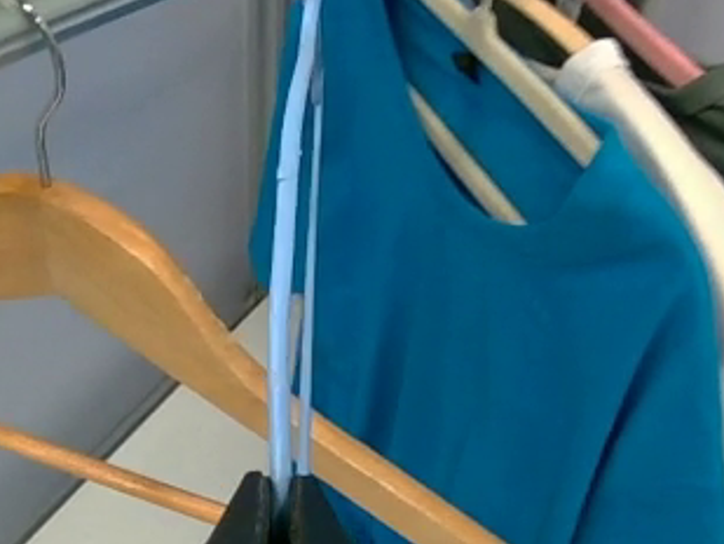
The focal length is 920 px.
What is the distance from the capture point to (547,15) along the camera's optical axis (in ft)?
1.32

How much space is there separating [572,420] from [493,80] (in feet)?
0.49

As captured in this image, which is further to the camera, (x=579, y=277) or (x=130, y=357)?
(x=130, y=357)

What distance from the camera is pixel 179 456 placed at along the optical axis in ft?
2.44

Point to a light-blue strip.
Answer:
[289,188]

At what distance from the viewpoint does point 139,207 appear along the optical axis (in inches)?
27.52

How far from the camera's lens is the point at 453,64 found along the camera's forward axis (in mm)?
437

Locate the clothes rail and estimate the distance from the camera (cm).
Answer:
[3,17], 23.4 cm

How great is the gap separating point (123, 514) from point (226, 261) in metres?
0.26

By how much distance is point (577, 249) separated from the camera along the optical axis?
350 millimetres

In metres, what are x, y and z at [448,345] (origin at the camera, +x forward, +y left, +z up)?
(0.462, -0.043, -0.038)

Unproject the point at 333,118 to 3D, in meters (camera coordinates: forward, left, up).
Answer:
(0.538, 0.017, 0.087)

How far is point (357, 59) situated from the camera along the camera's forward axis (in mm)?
497

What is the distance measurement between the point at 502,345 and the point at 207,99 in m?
0.40

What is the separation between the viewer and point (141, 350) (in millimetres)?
292

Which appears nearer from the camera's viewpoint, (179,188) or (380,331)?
(380,331)

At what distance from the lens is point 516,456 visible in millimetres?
405

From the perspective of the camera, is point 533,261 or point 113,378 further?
point 113,378

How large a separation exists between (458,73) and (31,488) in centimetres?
48.2
